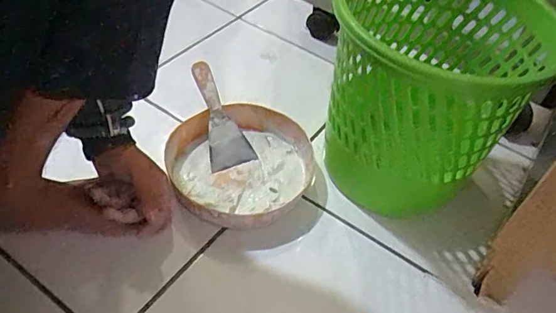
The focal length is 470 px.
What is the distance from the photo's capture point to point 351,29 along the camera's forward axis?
0.482m

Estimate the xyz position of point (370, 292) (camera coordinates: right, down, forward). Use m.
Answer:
(0.110, 0.162, 0.560)

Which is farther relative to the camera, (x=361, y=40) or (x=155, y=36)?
(x=361, y=40)

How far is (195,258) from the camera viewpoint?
56.3cm

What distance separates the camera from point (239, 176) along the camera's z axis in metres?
0.652

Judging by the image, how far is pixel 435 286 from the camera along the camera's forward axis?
56.8 centimetres

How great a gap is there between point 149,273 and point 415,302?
1.032ft

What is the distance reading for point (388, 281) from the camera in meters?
0.569

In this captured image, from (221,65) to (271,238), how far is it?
1.256 feet

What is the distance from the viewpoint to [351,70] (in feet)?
1.718

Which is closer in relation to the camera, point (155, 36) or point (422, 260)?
point (155, 36)

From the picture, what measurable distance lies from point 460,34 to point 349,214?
0.287 metres

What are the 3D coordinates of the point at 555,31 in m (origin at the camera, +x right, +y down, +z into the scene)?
(0.299, -0.135, 0.506)

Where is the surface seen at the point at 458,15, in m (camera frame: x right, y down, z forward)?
(0.242, -0.189, 0.628)

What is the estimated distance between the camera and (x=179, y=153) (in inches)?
26.04

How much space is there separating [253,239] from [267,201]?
0.053 metres

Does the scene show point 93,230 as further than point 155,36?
Yes

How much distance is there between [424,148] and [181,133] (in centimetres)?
33.3

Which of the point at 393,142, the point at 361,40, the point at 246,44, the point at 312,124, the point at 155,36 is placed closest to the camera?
the point at 155,36

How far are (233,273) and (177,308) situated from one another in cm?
7.4

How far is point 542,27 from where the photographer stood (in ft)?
1.743

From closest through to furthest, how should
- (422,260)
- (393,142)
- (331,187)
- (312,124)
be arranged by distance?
(393,142) → (422,260) → (331,187) → (312,124)

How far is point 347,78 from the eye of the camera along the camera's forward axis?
0.535 metres
